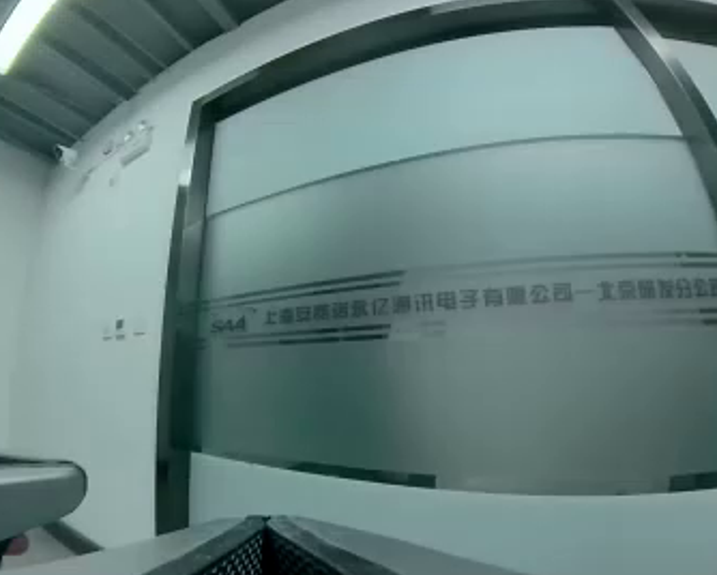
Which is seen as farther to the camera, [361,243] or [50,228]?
[50,228]

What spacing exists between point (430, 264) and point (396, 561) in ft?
3.400

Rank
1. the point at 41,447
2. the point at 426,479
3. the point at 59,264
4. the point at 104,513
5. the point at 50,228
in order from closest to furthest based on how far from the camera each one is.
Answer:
1. the point at 426,479
2. the point at 104,513
3. the point at 41,447
4. the point at 59,264
5. the point at 50,228

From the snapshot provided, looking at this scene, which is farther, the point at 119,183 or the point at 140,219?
the point at 119,183

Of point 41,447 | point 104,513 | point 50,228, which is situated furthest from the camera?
point 50,228

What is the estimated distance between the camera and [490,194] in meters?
1.093

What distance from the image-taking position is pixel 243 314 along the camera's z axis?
3.962 feet

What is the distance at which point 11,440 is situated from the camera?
1.421 meters

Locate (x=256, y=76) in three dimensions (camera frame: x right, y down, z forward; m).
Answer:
(-0.450, -1.103, 1.526)

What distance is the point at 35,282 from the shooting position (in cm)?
185.3

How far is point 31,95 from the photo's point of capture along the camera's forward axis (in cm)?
177.6

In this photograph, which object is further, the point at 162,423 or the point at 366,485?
the point at 162,423

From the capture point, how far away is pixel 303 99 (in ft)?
4.860

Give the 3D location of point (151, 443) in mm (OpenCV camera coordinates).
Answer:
(-847, 637, 1052)

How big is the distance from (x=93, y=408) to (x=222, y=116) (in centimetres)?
175.6

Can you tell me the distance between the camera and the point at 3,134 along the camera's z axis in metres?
1.869

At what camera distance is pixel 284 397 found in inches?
41.48

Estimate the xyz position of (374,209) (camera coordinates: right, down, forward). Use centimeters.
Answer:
(6.0, -27.6, 118.8)

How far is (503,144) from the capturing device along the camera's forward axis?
1.137 m

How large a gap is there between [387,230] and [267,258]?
46.8 cm

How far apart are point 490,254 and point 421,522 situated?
0.825 meters

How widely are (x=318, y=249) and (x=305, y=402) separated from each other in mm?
548

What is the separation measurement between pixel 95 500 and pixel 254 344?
1250 mm
